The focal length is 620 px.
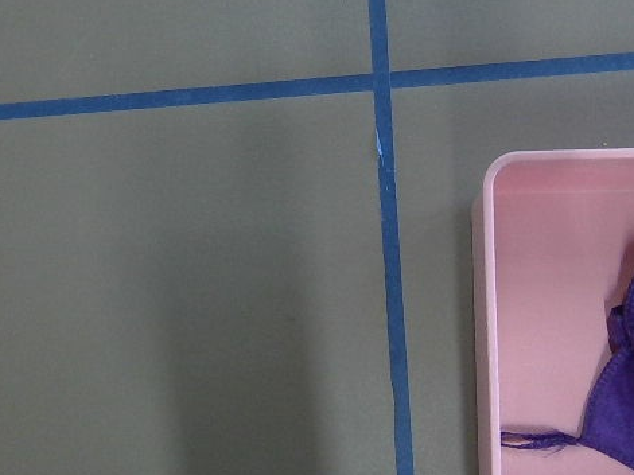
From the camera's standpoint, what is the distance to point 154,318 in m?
0.39

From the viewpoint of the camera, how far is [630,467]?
0.35m

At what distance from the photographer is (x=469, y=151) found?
1.200 feet

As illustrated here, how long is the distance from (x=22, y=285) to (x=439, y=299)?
0.851 feet

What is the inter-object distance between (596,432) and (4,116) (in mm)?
405

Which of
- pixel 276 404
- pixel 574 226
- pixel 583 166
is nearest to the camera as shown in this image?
pixel 583 166

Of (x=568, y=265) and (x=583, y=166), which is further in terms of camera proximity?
(x=568, y=265)

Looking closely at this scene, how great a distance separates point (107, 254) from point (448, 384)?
0.22m

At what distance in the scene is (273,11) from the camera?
378 millimetres

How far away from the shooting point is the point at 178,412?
38.7cm

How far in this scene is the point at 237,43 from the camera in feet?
1.25

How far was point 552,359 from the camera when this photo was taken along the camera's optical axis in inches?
14.13

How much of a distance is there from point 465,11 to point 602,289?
182 millimetres

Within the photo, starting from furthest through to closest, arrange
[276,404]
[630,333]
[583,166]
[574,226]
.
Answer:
[276,404]
[574,226]
[630,333]
[583,166]

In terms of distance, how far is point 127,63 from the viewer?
38.8cm

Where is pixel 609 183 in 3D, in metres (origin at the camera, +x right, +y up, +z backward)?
(0.164, 0.030, -0.345)

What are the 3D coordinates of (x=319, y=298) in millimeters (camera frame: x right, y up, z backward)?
(2, -37, -377)

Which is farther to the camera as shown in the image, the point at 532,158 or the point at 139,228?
the point at 139,228

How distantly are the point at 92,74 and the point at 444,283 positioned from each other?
252mm

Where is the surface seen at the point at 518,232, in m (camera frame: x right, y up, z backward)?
(0.118, 0.003, -0.360)

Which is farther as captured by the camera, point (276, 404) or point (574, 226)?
point (276, 404)

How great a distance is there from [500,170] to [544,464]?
0.20 metres

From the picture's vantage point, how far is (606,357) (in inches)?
13.98
